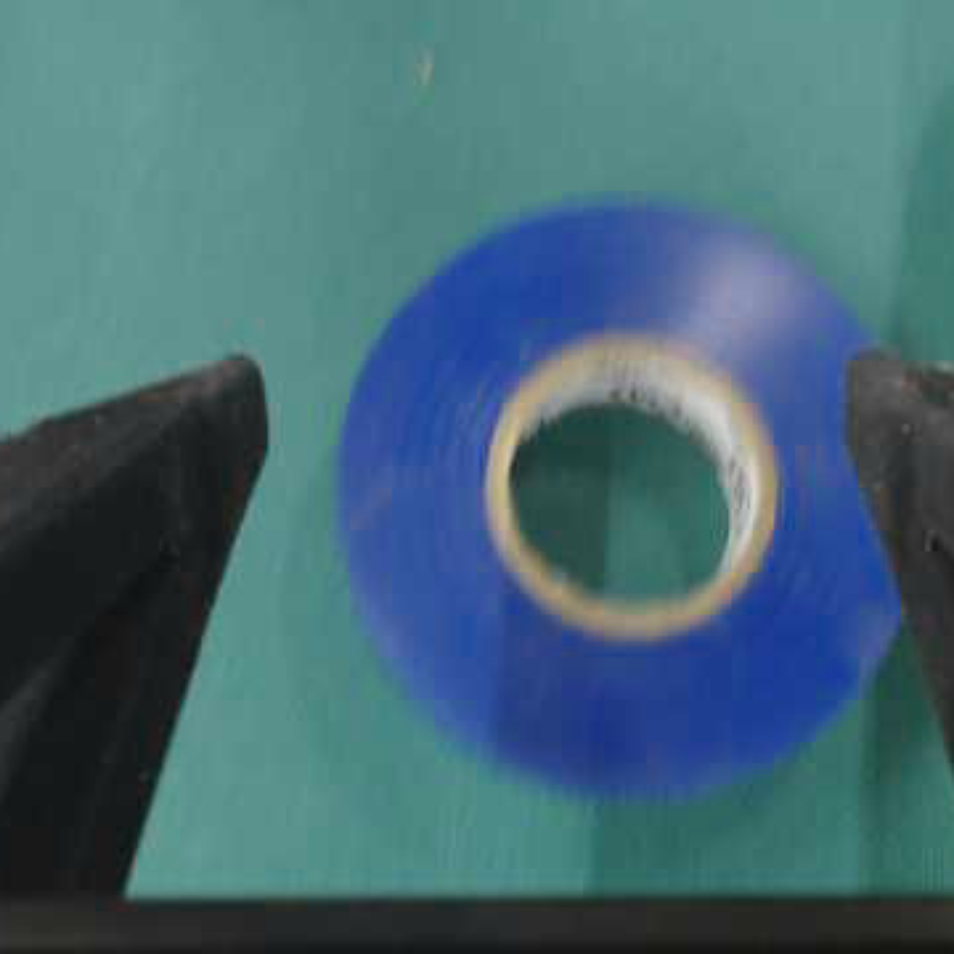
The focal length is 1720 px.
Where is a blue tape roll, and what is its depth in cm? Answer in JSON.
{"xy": [677, 703], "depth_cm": 20.9}
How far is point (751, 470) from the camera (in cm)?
22.1
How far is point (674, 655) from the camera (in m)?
0.211
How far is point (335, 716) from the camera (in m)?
0.225
